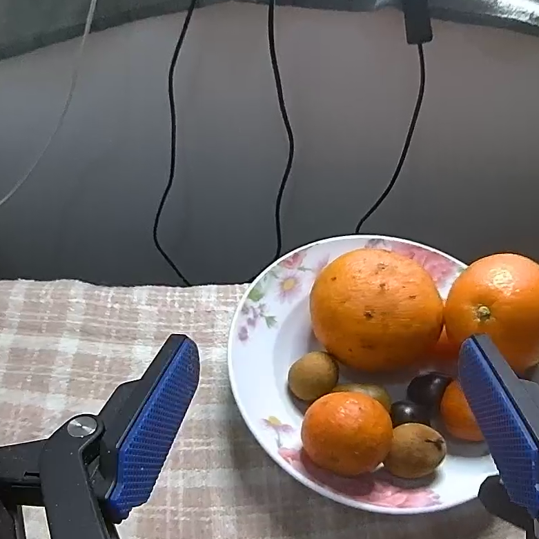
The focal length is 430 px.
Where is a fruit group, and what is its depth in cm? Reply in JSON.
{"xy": [377, 312], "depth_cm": 20.2}
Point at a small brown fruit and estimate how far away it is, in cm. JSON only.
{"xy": [415, 455], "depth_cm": 16.4}
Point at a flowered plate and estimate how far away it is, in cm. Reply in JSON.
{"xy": [270, 330], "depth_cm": 22.8}
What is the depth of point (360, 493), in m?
0.157
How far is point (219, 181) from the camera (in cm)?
37.9
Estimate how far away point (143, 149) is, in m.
0.346
